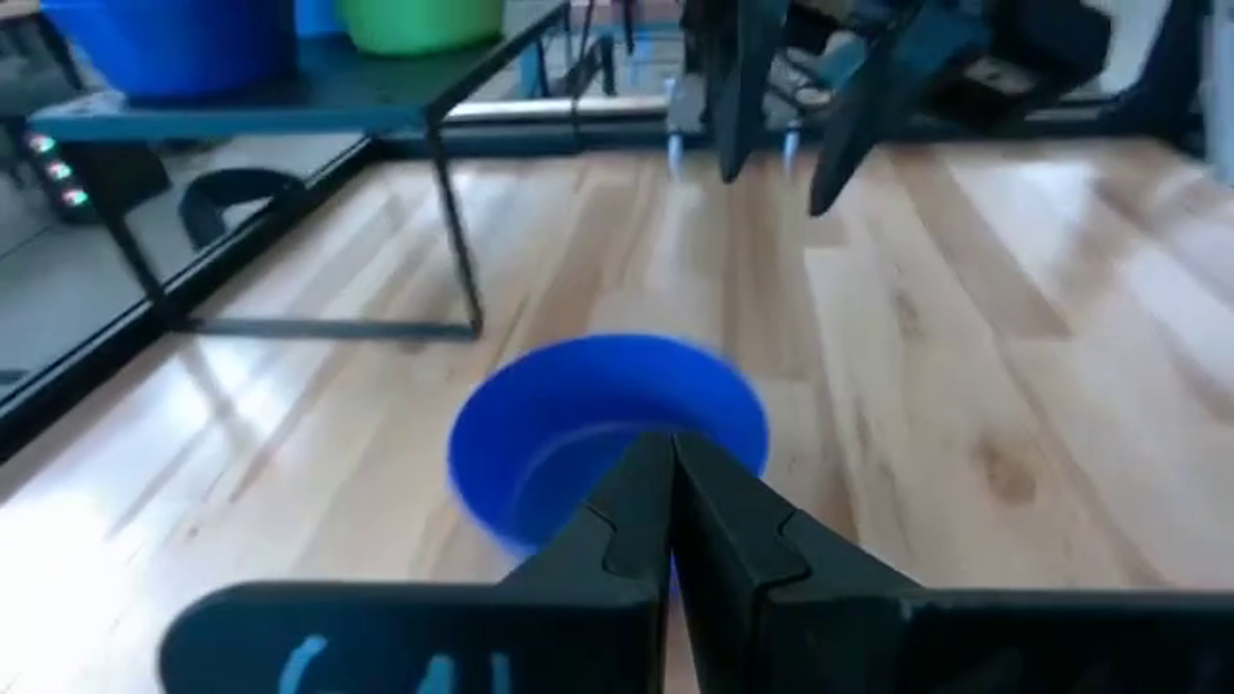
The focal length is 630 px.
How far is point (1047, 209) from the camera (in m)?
0.450
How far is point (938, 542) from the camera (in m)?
0.238
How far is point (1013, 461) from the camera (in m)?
0.267
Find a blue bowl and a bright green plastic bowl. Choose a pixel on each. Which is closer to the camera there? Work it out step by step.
Blue bowl: at (554, 415), depth ≈ 26.6 cm
Bright green plastic bowl: at (405, 37), depth ≈ 35.9 cm
Depths: 26.6 < 35.9
Answer: blue bowl
